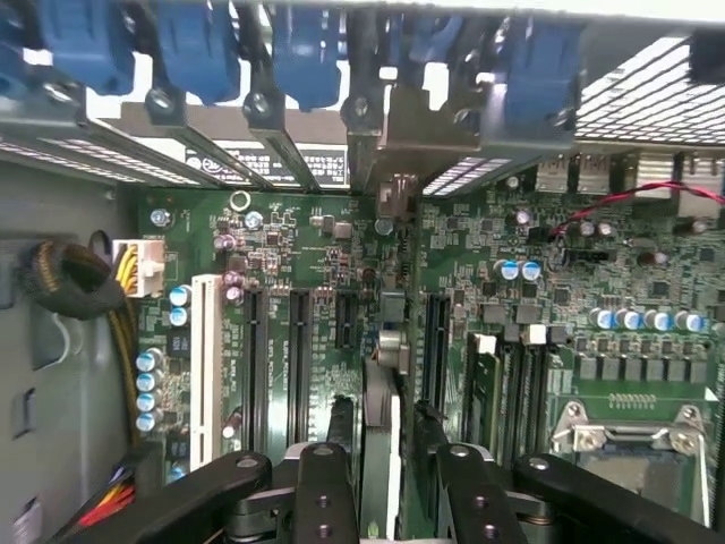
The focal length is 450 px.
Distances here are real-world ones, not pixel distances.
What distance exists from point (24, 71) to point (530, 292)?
190 mm

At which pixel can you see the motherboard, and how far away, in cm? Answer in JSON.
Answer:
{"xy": [544, 319], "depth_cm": 20.5}

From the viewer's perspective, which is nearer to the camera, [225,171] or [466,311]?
[225,171]

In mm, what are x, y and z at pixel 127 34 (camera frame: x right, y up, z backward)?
(-43, 45, -82)

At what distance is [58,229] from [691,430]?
0.282 meters

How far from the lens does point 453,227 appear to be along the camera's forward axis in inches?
7.89

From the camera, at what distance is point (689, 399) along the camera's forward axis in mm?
208

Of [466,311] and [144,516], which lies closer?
[144,516]

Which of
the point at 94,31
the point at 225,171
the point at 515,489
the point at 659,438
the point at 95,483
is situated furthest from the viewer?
the point at 659,438

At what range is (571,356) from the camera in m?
0.206

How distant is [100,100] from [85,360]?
4.89 inches

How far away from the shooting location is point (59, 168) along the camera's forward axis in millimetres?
146

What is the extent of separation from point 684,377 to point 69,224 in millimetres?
269

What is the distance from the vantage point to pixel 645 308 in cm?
20.5

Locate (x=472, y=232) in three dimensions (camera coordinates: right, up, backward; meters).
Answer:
(0.050, 0.020, -0.201)

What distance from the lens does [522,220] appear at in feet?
0.627

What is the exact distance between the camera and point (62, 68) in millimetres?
80

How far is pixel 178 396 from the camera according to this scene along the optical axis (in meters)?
0.203

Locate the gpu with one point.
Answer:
(380, 397)
